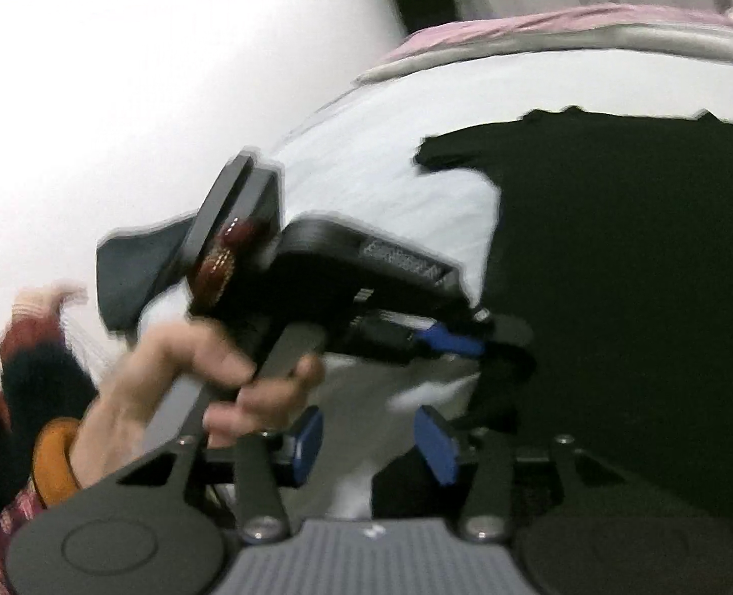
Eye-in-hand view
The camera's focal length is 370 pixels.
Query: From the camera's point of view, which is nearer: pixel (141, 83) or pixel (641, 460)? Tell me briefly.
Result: The closer one is pixel (641, 460).
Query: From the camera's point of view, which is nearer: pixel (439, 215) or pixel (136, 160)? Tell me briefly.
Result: The closer one is pixel (439, 215).
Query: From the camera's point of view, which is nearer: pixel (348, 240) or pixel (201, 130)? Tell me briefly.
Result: The closer one is pixel (348, 240).
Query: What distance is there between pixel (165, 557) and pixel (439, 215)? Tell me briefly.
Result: It comes to 38.2 centimeters.
